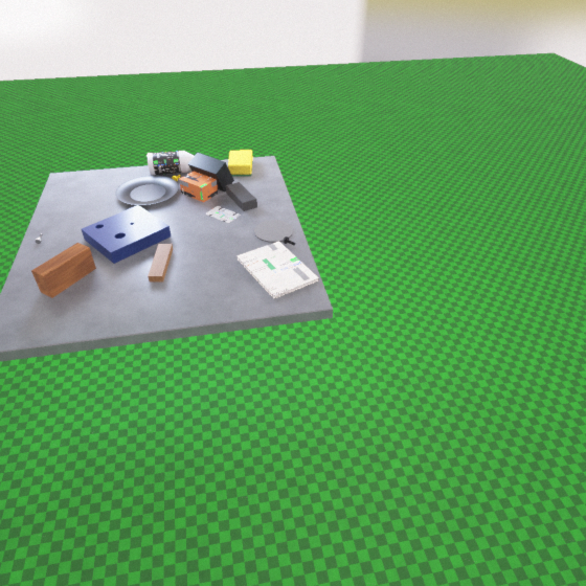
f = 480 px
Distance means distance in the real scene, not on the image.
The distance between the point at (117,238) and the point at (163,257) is 0.15 m.
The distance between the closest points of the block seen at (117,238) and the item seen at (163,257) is 0.03 m.
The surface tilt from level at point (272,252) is 0 deg.
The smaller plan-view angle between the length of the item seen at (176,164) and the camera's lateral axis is 11 deg.
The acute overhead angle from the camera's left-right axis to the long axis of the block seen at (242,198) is 60 deg.
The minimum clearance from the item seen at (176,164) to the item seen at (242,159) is 0.09 m.
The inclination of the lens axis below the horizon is 40 deg.
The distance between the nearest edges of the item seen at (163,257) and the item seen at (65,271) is 0.14 m.
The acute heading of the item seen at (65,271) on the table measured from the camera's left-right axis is 60 deg.
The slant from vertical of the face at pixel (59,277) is 0 deg.
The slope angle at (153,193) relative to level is 1 deg.
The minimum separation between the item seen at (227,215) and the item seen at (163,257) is 0.17 m.
